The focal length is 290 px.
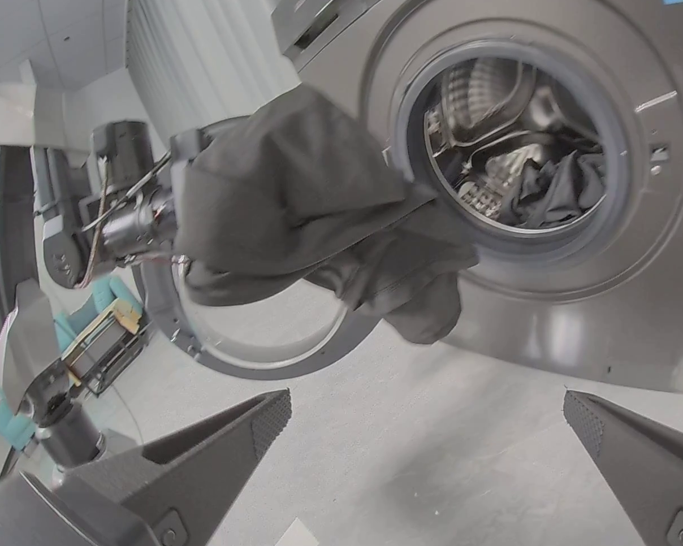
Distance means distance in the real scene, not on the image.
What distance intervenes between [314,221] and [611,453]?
0.548 feet

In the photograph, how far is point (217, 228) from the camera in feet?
0.468

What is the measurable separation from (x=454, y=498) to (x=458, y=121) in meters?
0.802

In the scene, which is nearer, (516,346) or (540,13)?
(540,13)

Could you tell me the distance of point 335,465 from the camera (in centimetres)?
64.5

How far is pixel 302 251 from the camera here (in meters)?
0.162

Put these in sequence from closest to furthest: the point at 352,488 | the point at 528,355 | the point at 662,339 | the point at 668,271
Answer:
the point at 668,271 < the point at 662,339 < the point at 528,355 < the point at 352,488

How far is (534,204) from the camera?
0.427m

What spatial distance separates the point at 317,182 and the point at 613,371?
0.565m

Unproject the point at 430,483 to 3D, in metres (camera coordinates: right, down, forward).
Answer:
(0.148, 0.414, 0.488)

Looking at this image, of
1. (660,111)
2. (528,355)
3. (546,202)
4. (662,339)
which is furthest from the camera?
(528,355)

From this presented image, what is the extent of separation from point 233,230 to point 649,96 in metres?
0.345

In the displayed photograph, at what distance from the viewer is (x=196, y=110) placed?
6.794ft

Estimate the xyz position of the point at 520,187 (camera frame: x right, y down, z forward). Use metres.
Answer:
(0.303, -0.148, 0.427)

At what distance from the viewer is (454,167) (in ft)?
1.992

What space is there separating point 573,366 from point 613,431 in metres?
0.529

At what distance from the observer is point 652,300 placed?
0.241 metres

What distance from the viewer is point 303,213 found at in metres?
0.165

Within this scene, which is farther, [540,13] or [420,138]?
[420,138]

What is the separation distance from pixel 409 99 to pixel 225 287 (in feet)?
1.086

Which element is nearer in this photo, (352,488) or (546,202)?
(546,202)

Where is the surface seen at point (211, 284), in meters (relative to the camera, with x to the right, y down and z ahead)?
(-0.067, 0.006, 0.151)

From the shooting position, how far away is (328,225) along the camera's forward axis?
16.7 cm
